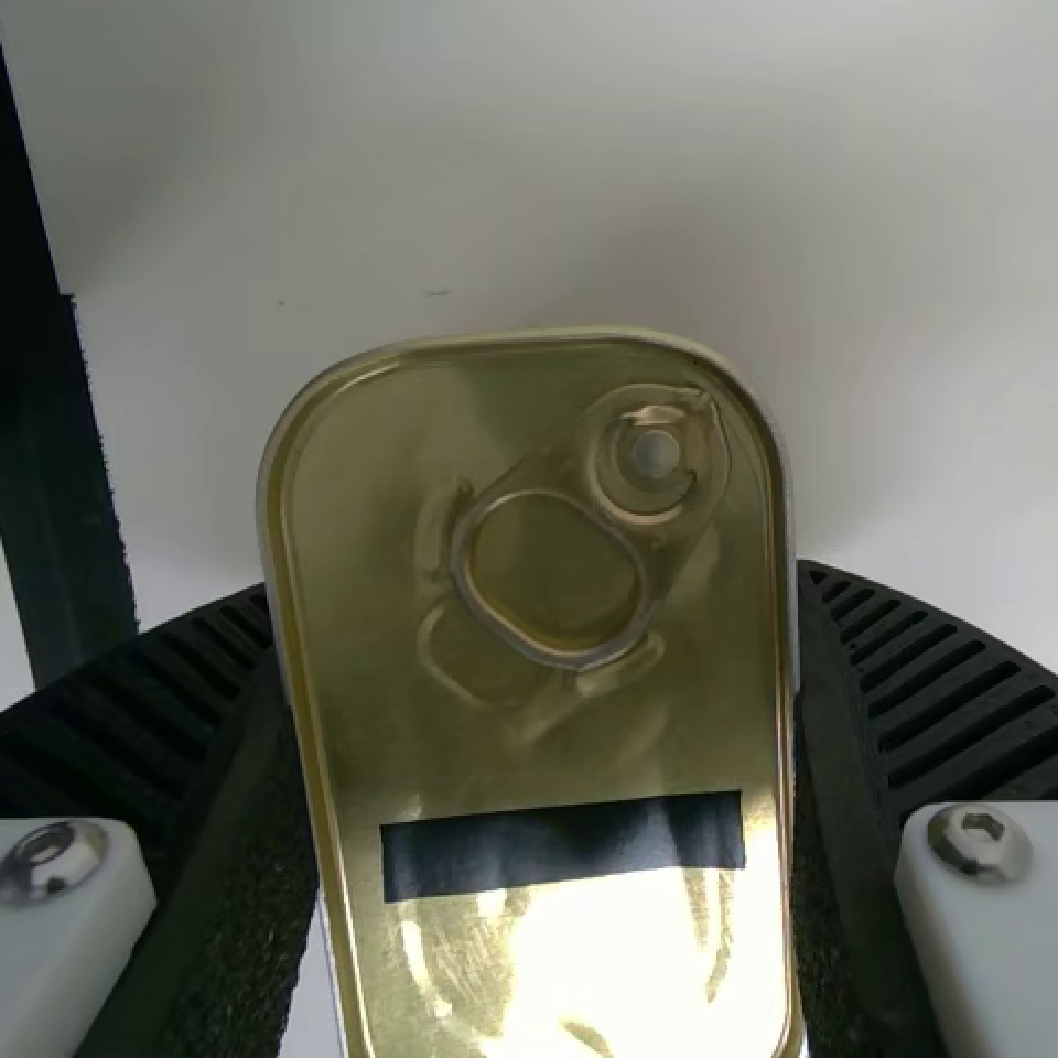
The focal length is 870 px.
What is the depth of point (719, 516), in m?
0.090
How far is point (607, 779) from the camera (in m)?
0.093
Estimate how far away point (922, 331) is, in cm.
14.7
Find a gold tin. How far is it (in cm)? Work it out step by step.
Pixel: (527, 530)
Endpoints: (291, 700), (791, 690)
Apparent size = √((791 − 291)² + (700 − 690)²) = 500 px
True size ≈ 5.2 cm
Depth = focal length × true size / apparent size = 870 × 5.2 / 500 = 9.0 cm
